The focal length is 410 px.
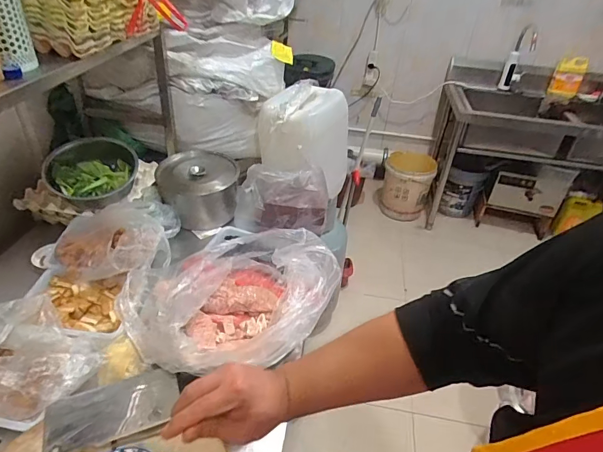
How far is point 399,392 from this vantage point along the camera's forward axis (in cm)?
49.1

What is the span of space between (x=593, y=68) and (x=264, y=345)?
233.5 cm

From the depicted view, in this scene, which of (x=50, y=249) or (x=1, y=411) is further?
(x=50, y=249)

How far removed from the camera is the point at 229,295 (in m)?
0.809

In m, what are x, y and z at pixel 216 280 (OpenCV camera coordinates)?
(-0.173, 0.111, 0.826)

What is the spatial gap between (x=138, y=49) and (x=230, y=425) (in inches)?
45.06

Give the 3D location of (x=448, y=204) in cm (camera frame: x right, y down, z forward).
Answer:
(98.1, -14.5, 273.7)

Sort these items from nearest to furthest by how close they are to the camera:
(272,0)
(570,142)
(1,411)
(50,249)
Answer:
(1,411) < (50,249) < (272,0) < (570,142)

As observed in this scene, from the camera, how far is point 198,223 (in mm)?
1214

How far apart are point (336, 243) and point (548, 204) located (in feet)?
5.263

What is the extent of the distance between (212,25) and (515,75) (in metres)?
1.675

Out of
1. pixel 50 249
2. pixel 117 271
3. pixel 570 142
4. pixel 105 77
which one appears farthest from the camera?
pixel 570 142

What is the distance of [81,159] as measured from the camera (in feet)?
3.881

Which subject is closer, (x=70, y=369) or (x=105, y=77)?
(x=70, y=369)

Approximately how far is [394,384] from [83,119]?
136.5cm

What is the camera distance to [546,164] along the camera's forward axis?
90.36 inches

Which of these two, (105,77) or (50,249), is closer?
(50,249)

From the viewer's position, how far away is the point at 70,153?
3.858ft

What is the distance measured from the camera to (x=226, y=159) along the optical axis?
1.328m

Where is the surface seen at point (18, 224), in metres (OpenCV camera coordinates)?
(-0.868, -0.004, 1.230)

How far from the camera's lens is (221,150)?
1.500m

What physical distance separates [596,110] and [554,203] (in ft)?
1.842

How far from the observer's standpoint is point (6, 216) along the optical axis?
1.193 m
